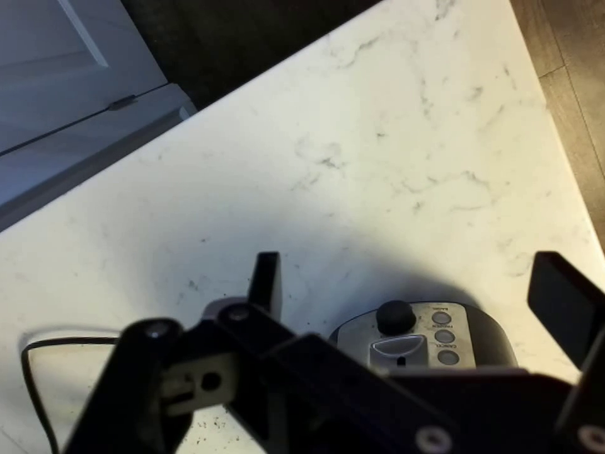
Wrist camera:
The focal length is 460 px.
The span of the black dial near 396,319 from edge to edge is 2.7 centimeters.
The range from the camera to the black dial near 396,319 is 33.2 centimeters.
